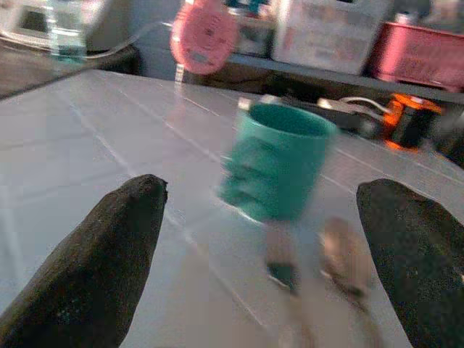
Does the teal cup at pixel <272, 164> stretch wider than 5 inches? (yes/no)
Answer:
No.
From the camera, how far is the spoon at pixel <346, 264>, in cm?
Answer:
21.6 centimeters.
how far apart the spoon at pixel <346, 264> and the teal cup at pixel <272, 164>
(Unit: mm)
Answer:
92 millimeters.
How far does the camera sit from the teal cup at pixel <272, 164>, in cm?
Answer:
22.4 centimeters.
